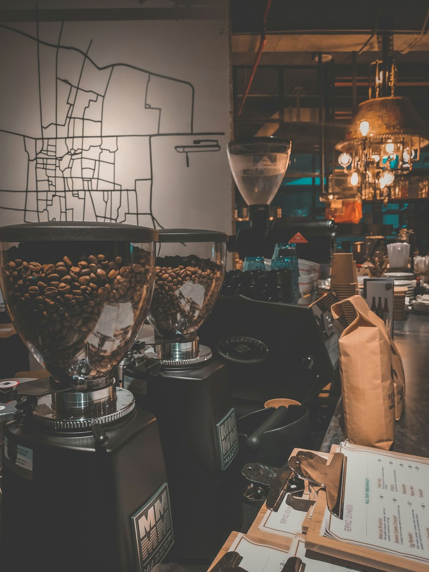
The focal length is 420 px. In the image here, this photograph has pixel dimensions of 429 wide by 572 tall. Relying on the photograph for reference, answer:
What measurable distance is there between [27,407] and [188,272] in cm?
35

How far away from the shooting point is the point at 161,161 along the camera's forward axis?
2.70 m

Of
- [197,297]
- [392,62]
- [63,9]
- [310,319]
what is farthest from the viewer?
[392,62]

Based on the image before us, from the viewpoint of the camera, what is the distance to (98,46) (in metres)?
2.62

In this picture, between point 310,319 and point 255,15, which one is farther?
point 255,15

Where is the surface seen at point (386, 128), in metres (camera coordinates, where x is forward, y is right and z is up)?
(3.47, 1.43, 1.31)

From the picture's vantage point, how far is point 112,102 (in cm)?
266

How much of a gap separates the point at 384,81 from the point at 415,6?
2.21ft

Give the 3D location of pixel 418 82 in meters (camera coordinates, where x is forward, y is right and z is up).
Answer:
(5.43, 2.65, 2.65)

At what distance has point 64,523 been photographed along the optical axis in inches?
18.0

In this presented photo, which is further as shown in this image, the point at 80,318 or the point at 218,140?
the point at 218,140

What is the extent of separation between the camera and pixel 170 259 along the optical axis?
2.51ft

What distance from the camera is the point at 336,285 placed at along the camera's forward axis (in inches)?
69.4

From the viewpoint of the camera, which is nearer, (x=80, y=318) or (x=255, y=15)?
(x=80, y=318)

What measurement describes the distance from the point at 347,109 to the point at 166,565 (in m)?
6.85

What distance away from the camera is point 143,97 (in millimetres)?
2668

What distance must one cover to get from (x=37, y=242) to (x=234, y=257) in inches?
116

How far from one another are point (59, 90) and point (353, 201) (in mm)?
6141

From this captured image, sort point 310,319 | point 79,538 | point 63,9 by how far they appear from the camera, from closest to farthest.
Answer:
point 79,538 → point 310,319 → point 63,9

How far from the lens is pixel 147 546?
475 millimetres

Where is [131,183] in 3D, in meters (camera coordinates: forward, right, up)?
(2.71, -0.54, 0.67)

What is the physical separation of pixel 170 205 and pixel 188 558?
7.56 feet

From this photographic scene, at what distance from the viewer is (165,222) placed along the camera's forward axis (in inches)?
108
